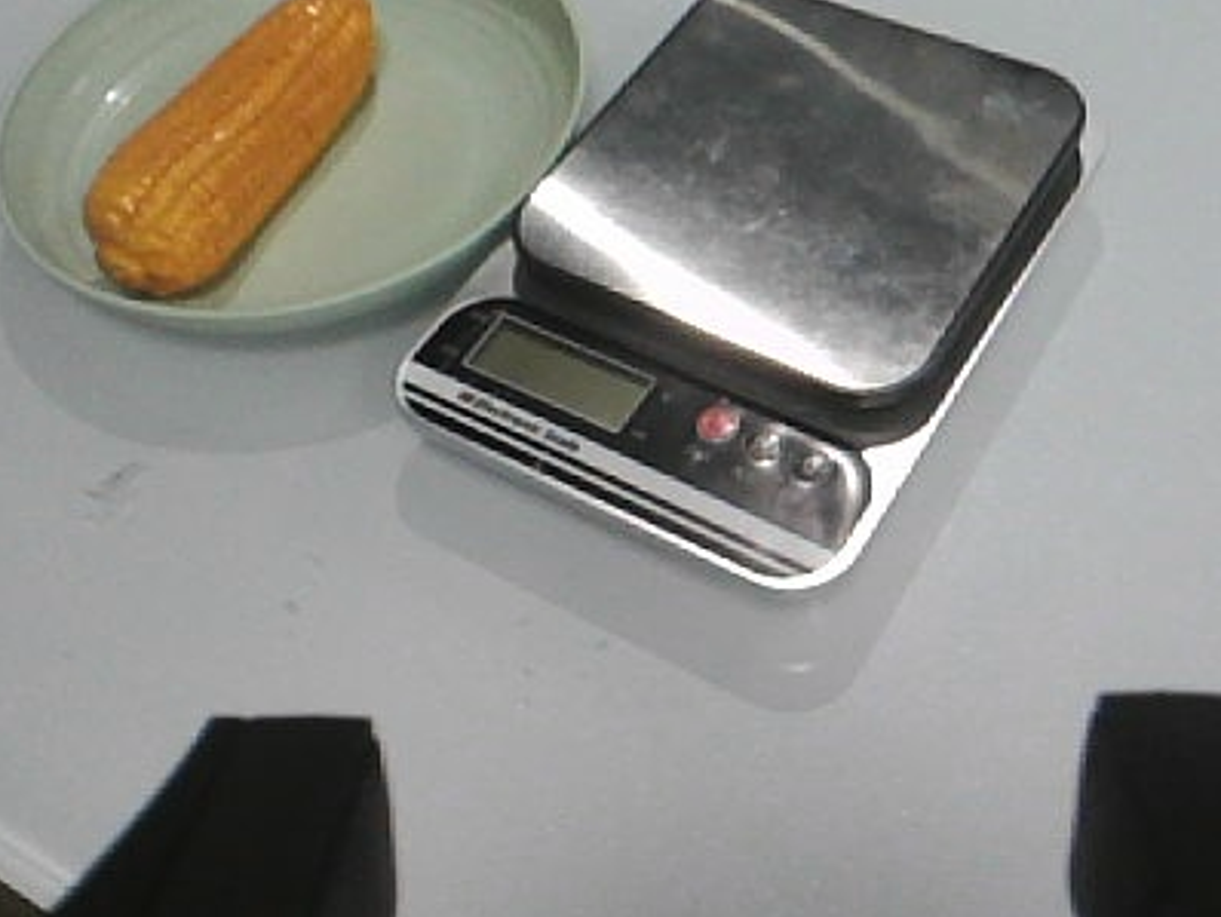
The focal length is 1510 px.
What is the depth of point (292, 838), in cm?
10.3
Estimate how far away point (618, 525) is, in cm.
42.3
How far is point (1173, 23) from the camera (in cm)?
54.0
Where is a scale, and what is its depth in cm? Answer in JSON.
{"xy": [737, 314], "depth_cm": 41.8}
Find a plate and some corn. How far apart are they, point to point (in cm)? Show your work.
Plate: at (470, 108), depth ≈ 52.8 cm
Corn: at (210, 164), depth ≈ 46.9 cm
Difference across the image ≈ 7.7 cm
Depth difference = 52.8 − 46.9 = 5.9 cm
Straight-line distance = √(difference across the image² + depth difference²) = √(7.7² + 5.9²) = 9.7 cm
